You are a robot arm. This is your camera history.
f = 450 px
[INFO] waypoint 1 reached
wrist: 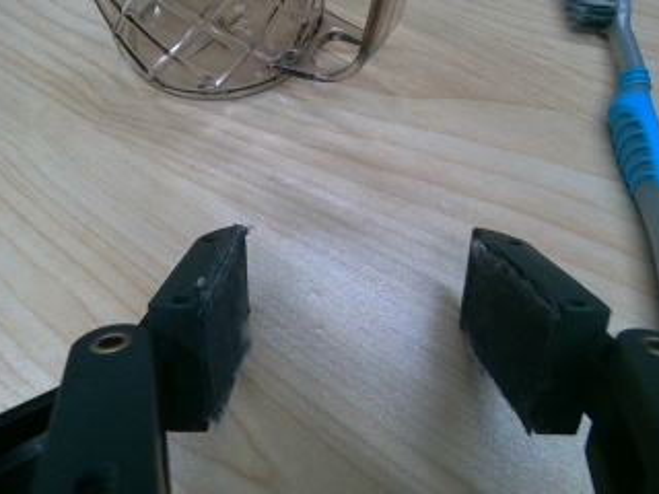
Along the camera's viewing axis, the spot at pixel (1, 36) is 15.6 cm out.
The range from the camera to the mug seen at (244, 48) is 12.9 cm.
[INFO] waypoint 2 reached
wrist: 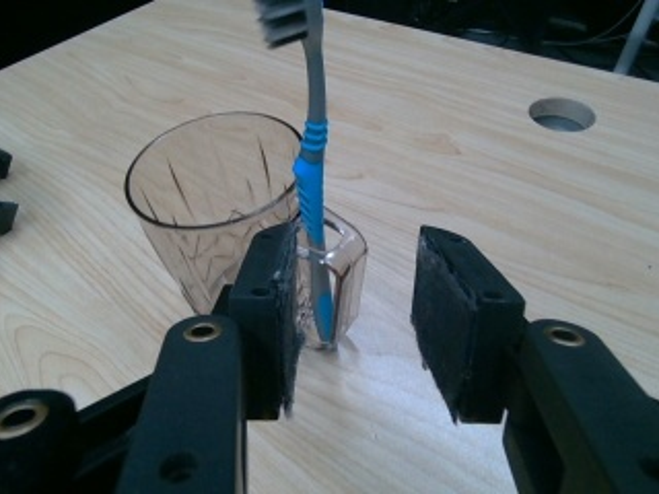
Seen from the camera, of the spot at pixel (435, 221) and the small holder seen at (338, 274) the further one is the spot at pixel (435, 221).
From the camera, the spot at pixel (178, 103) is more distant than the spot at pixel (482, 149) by 7.7 cm.
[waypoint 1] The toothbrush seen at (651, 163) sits 11.9 cm from the camera.
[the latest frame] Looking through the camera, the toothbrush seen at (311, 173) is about 15.7 cm away.
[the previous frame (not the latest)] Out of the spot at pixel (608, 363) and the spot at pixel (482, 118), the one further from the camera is the spot at pixel (482, 118).
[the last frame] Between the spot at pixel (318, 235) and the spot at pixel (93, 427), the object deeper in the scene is the spot at pixel (318, 235).
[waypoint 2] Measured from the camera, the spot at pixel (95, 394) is 22.9 cm away.
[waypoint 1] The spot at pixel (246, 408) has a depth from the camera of 9.7 cm.
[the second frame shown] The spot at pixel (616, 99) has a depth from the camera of 37.1 cm.
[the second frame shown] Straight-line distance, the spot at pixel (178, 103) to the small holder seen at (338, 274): 32.4 cm.
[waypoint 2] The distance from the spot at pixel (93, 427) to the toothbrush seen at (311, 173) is 11.1 cm.
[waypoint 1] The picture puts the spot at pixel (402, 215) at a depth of 12.3 cm.
